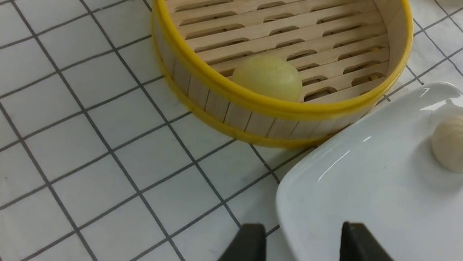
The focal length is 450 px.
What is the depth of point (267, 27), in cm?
39.7
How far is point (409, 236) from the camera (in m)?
0.371
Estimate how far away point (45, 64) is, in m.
0.358
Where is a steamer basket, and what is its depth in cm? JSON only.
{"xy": [304, 6], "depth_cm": 41.9}
